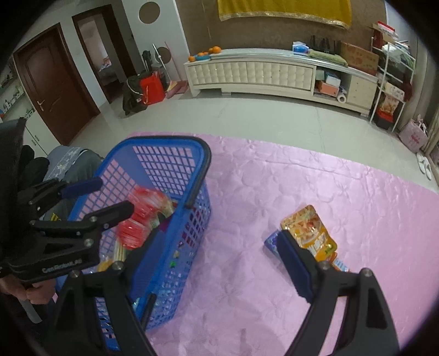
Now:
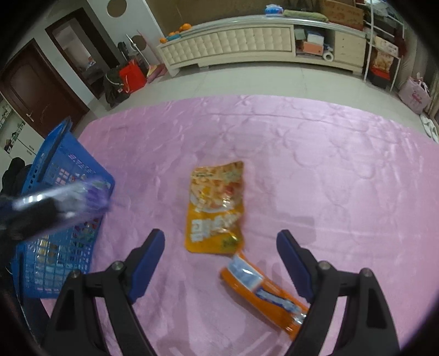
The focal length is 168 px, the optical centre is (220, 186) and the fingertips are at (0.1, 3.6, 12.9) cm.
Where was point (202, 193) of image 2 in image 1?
[295, 234]
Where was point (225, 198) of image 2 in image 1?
[311, 229]
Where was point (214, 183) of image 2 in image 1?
[299, 224]
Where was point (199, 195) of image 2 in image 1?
[295, 236]
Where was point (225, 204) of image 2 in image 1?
[313, 232]
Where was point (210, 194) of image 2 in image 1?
[301, 232]
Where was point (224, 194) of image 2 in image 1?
[309, 227]
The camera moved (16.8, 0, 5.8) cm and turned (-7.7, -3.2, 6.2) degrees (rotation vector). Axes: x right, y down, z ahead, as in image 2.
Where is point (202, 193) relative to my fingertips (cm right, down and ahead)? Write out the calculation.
Match in image 1: (295, 234)
Lens distortion: too large to triangulate
Depth ~ 17.8 cm
Right of the camera = (x - centre x) * depth / focal length = (202 - 220) * 17.8 / 168 = -1.9 cm
Down from the camera = (y - centre y) * depth / focal length = (193 - 186) * 17.8 / 168 = 0.7 cm
From the fingertips = (right, down, depth) - fingertips = (-1.9, 0.7, 17.8) - (0.1, 3.6, 12.9) = (-2.0, -2.9, 4.9) cm
Between the fingers? no
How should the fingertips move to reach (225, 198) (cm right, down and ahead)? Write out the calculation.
Match in image 1: (311, 229)
Lens distortion: too large to triangulate
Depth ~ 16.6 cm
Right of the camera = (x - centre x) * depth / focal length = (225 - 220) * 16.6 / 168 = 0.5 cm
Down from the camera = (y - centre y) * depth / focal length = (198 - 186) * 16.6 / 168 = 1.2 cm
From the fingertips = (right, down, depth) - fingertips = (0.5, 1.2, 16.6) - (0.1, 3.6, 12.9) = (0.4, -2.4, 3.7) cm
Between the fingers? no
